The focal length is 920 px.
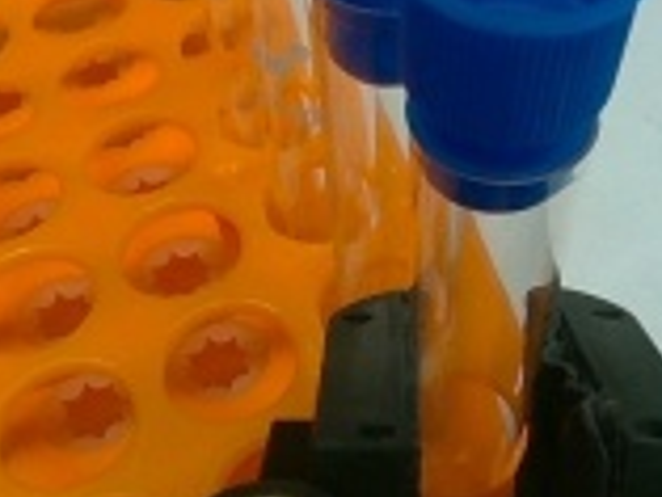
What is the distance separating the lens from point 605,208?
201 millimetres

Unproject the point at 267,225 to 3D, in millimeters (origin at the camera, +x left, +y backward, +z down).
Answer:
(9, -141, -3)

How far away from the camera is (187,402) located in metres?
0.124

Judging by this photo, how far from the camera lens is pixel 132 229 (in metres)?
0.142

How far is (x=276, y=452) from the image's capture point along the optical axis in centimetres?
8.3

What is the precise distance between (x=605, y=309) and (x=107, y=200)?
8.3 centimetres

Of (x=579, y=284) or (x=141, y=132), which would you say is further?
(x=579, y=284)

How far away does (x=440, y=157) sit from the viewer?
6.2 cm

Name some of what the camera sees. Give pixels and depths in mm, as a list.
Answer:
- blue-capped tube (516,90): 55 mm

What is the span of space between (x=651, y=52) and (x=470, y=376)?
7.09 inches

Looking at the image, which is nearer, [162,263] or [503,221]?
[503,221]

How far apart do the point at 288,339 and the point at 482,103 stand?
6.6cm

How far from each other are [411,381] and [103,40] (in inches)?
4.55

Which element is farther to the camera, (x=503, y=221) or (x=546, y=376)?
(x=546, y=376)

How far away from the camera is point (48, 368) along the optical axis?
0.417 feet

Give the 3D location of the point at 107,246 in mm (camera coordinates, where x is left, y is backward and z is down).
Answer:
(33, -141, 0)

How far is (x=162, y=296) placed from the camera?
5.35 inches

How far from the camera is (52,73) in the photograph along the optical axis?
0.170 meters
